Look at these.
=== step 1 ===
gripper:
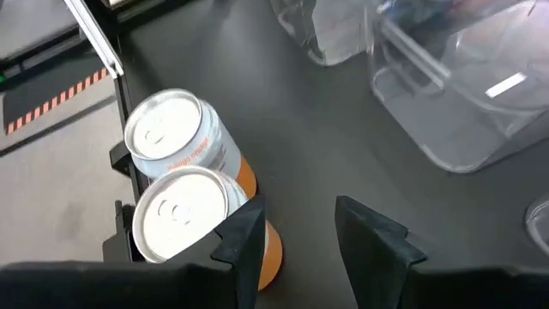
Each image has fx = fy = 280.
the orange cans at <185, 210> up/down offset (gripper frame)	Down: 1.0 inches
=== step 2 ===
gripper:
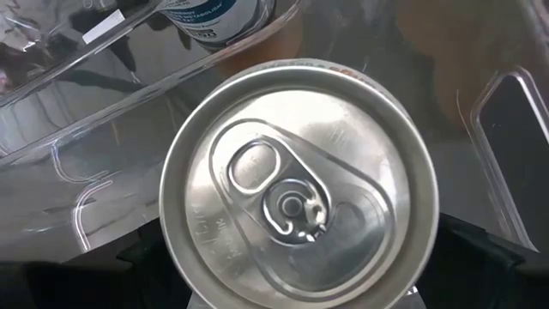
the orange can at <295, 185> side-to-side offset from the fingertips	Left: 0.2 inches
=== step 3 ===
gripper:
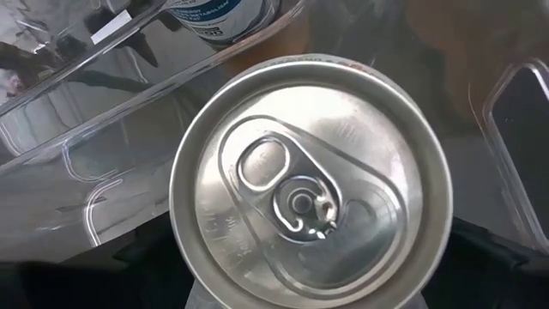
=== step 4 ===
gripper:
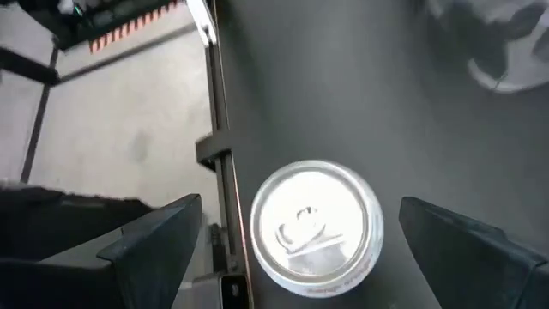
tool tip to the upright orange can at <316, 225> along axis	0.5 inches
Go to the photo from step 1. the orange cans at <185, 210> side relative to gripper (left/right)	Left
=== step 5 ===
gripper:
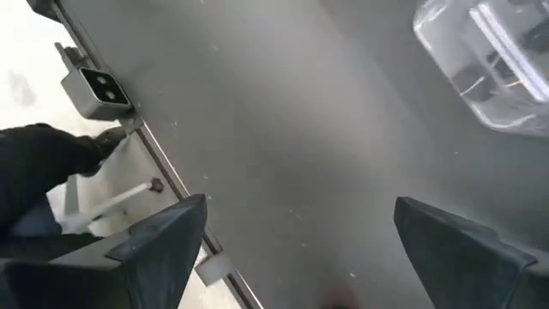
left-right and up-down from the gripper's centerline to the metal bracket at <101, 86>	Left: 7.4 inches; up: 0.9 inches
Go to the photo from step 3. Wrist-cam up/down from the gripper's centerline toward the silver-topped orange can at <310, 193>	Up
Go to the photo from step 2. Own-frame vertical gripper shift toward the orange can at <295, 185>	Up
